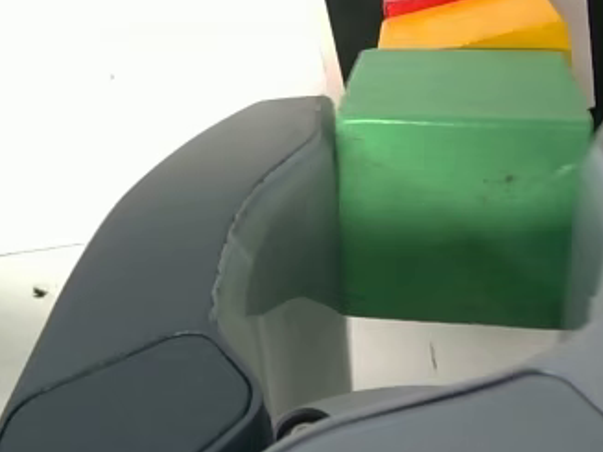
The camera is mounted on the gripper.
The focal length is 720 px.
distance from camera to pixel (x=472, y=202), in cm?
~10.9 cm.
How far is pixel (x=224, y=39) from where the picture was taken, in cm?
~23.2 cm.
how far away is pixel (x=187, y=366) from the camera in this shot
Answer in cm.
~7.3 cm.
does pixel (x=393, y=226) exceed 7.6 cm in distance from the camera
Yes.
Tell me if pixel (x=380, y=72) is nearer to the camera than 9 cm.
No.
